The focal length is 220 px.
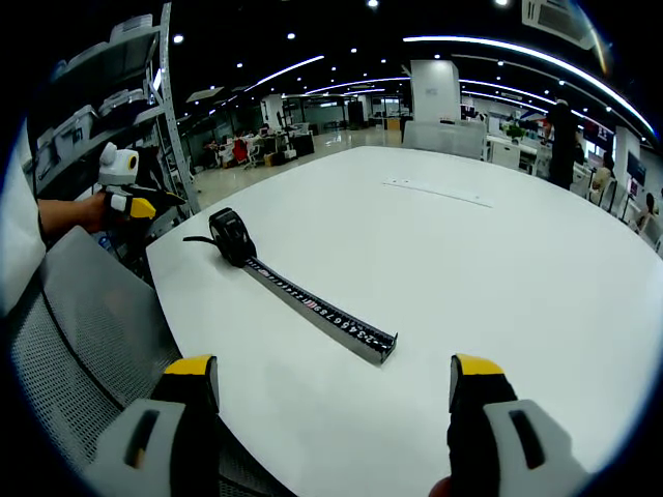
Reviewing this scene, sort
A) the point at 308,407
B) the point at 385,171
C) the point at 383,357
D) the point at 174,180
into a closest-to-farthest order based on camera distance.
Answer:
the point at 308,407, the point at 383,357, the point at 385,171, the point at 174,180

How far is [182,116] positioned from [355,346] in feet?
23.10

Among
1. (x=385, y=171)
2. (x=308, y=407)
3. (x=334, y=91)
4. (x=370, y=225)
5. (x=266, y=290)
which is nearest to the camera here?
(x=308, y=407)

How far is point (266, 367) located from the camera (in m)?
0.19

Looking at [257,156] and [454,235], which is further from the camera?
[257,156]

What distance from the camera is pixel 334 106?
5.16 meters

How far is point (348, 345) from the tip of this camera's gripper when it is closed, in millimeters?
79

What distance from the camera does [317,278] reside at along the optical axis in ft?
0.95

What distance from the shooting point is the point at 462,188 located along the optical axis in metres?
0.50

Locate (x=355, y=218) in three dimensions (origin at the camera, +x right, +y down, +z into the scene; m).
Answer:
(0.039, -0.071, 0.411)

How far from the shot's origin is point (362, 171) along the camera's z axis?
68.2cm

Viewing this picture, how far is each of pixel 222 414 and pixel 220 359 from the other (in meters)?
0.07

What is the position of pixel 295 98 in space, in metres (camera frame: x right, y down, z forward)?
(-1.105, -4.412, 4.901)

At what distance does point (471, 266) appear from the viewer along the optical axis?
0.27 m

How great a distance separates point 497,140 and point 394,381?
3186mm

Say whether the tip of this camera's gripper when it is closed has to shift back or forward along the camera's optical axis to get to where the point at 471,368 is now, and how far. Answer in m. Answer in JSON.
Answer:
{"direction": "back", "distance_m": 0.043}

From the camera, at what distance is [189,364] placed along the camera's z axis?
0.08 m

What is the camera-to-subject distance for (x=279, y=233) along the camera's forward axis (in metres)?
0.40

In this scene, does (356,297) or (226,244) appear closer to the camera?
(356,297)

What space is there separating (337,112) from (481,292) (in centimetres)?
653.4

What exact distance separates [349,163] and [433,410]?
837mm

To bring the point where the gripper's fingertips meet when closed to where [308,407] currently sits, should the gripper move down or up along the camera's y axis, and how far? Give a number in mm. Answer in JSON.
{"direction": "down", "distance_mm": 68}

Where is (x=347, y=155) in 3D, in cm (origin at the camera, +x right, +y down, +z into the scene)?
(5.7, -46.3, 93.2)

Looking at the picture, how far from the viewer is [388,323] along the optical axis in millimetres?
218

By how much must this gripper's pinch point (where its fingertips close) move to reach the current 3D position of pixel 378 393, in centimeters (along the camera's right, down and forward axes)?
(3.3, 5.6, 3.3)

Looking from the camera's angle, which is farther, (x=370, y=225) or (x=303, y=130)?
(x=303, y=130)

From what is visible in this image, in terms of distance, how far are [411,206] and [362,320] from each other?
0.985ft
